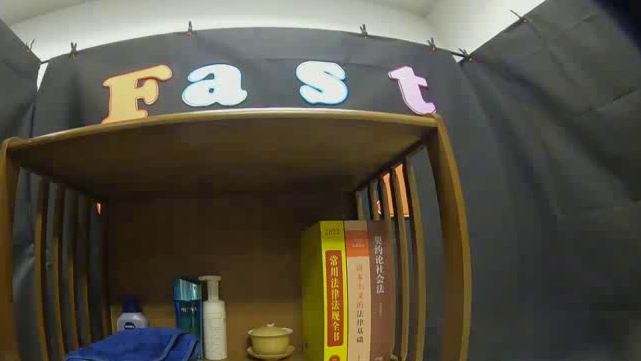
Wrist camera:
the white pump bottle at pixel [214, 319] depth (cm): 51.0
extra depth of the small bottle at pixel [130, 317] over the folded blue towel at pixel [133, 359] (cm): 16.4
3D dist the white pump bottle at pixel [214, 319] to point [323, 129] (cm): 41.4
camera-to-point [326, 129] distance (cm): 42.1
